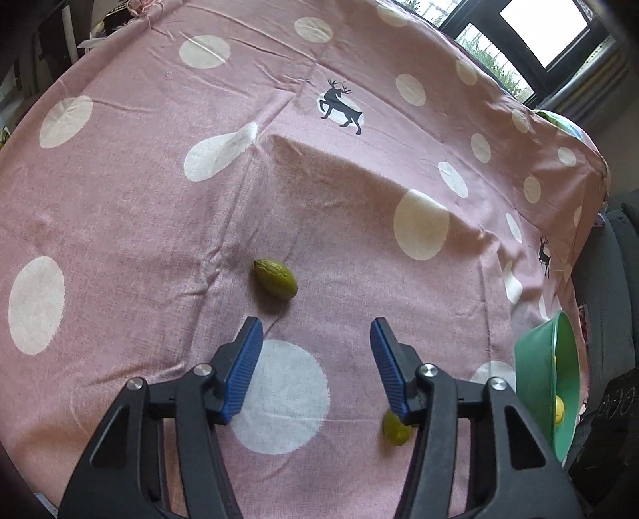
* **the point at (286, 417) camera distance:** 11.9 cm
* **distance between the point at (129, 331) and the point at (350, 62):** 42.9 cm
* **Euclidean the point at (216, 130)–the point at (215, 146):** 2.3 cm
